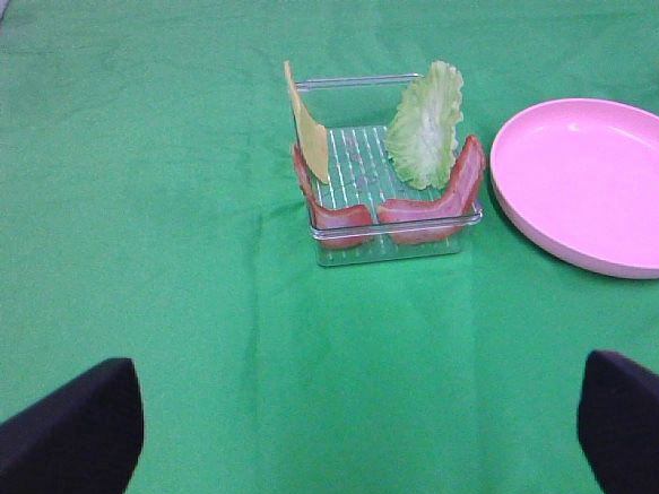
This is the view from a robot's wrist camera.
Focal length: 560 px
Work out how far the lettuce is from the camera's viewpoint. 49.3cm
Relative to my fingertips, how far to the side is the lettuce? 6.0cm to the right
